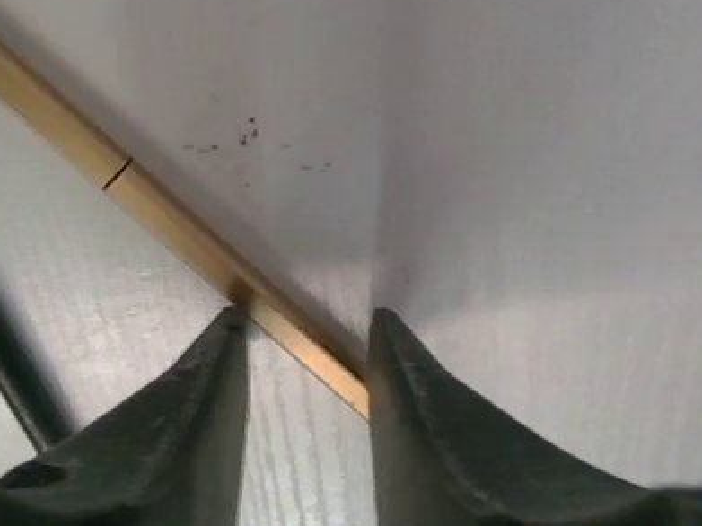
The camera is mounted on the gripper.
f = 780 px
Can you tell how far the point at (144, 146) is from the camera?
13.5 centimetres.
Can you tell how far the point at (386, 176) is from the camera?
13.8 centimetres.
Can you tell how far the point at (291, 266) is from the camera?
14.6 centimetres.
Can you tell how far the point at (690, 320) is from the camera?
15.3 centimetres.
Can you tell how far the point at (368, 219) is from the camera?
14.2 centimetres.
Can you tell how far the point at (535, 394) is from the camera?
16.0 centimetres.
